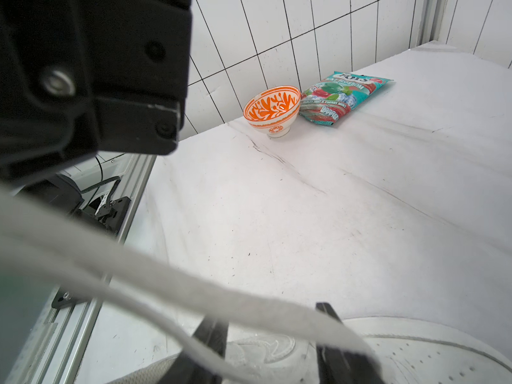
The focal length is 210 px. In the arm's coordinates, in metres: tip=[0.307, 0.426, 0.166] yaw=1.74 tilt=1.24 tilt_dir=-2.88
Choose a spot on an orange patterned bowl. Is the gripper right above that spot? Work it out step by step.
Orange patterned bowl: pixel (271, 107)
Spot straight below the gripper: (312, 366)
Offset right in the picture ≈ -0.029 m
Offset up in the picture ≈ 0.404 m
Picture right, in the arm's axes = (cos(yaw), sin(yaw)) = (cos(1.74), sin(1.74)) = (-0.168, 0.986)
Picture up, in the arm's axes = (-sin(yaw), cos(yaw)) = (-0.986, -0.168)
Move = offset right × picture right + offset up × picture up = -0.029 × (-0.168, 0.986) + 0.404 × (-0.986, -0.168) = (-0.393, -0.096) m
Goal = tip + move = (0.307, 0.426) + (-0.393, -0.096) = (-0.086, 0.330) m
Length of the move = √((-0.393)² + (-0.096)²) = 0.405 m
Lined up (within 0.02 m)? 0.405 ≥ 0.02, so no
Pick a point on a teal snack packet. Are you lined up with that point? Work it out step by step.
Teal snack packet: pixel (329, 100)
Spot straight below the gripper: (312, 366)
Offset right in the picture ≈ 0.084 m
Offset up in the picture ≈ 0.372 m
Picture right, in the arm's axes = (cos(yaw), sin(yaw)) = (cos(1.74), sin(1.74)) = (-0.168, 0.986)
Picture up, in the arm's axes = (-sin(yaw), cos(yaw)) = (-0.986, -0.168)
Move = offset right × picture right + offset up × picture up = 0.084 × (-0.168, 0.986) + 0.372 × (-0.986, -0.168) = (-0.381, 0.020) m
Goal = tip + move = (0.307, 0.426) + (-0.381, 0.020) = (-0.074, 0.446) m
Length of the move = √((-0.381)² + 0.020²) = 0.382 m
Lined up (within 0.02 m)? 0.382 ≥ 0.02, so no
